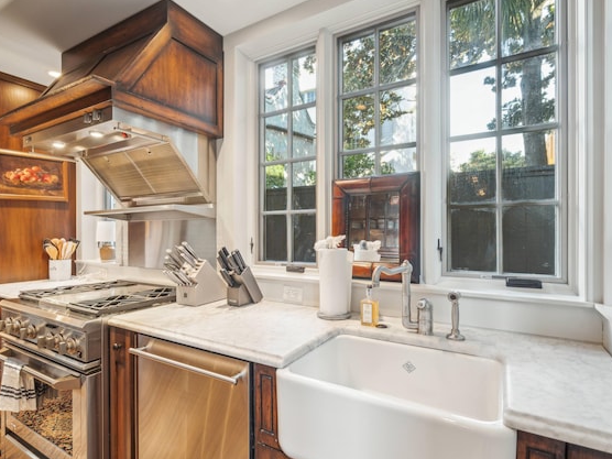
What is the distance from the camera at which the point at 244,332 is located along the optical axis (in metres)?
1.37

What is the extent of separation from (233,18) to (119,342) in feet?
6.03

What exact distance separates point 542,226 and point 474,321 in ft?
1.61

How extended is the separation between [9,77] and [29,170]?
709 mm

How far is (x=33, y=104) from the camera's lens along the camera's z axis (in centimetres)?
186

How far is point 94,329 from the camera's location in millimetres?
1530

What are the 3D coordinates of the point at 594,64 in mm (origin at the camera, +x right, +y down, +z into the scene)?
(1028, -588, 1237)

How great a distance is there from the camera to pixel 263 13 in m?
1.95

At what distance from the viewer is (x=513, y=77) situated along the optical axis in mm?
1526

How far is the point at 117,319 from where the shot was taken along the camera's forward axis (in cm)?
155

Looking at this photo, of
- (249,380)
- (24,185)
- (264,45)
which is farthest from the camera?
(24,185)

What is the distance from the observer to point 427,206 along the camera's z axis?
1604 millimetres

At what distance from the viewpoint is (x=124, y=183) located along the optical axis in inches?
93.3

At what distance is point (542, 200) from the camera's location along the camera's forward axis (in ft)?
4.76

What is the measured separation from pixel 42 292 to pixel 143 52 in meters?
1.50

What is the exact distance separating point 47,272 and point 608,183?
12.0 ft

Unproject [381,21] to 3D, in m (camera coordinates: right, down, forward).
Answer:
(0.40, -1.11, 1.83)

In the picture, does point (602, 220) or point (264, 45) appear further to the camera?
point (264, 45)

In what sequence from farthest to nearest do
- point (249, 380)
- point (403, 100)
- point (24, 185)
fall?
point (24, 185) → point (403, 100) → point (249, 380)

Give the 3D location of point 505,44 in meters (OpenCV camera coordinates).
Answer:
(0.89, -0.82, 1.54)

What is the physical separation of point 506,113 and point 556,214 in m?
0.48

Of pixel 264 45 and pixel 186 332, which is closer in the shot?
pixel 186 332
